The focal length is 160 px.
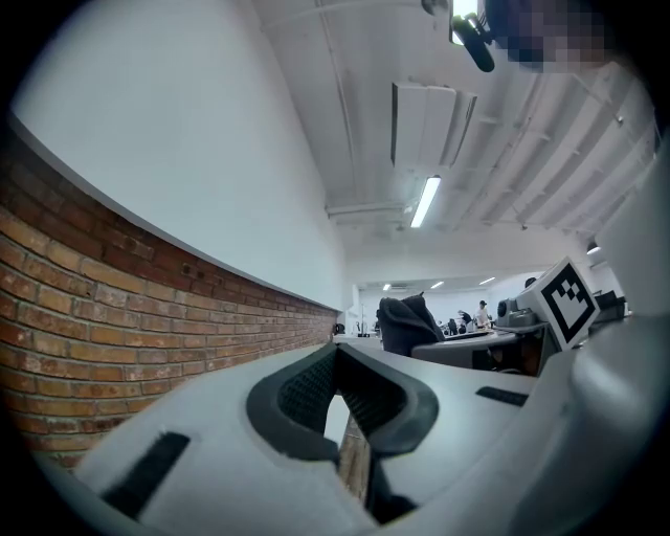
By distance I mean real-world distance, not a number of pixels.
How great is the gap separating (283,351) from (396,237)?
132.41 inches

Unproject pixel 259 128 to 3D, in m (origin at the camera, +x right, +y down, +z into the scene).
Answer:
(-0.465, -0.853, 0.722)

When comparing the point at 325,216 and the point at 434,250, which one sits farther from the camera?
the point at 434,250

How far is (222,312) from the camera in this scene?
68.4 cm

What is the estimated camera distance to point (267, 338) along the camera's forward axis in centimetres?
102.4

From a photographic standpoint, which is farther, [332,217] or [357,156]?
[332,217]

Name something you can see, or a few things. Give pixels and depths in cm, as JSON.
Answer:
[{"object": "cloth", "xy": [403, 324], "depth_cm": 15.7}]

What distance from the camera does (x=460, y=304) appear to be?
4019 mm

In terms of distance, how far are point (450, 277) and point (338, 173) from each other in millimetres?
3431

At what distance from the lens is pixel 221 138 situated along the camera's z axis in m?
0.488

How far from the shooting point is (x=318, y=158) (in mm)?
1832

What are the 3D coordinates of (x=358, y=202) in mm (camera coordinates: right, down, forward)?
(406, -1166, 2680)

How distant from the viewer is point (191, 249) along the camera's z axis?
458 mm

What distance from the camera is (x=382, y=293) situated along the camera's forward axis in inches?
176.74

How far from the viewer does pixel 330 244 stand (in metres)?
2.457

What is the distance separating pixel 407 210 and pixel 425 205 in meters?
0.319

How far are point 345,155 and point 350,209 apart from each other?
2.509 feet

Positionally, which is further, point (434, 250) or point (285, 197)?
point (434, 250)
